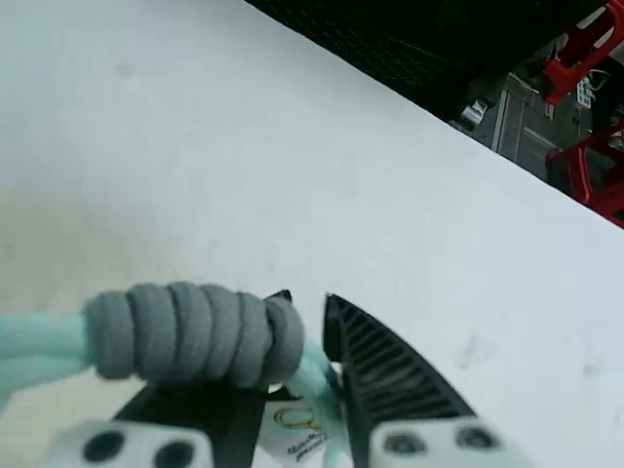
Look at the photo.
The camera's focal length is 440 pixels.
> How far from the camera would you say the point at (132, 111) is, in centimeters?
About 30 cm.
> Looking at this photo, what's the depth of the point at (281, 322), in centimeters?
Roughly 10 cm.
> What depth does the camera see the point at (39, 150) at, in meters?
0.26 m, roughly.
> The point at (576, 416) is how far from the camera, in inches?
13 in from the camera.
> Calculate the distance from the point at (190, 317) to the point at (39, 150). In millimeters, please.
I'd say 235 mm.
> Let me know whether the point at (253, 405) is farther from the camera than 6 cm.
Yes
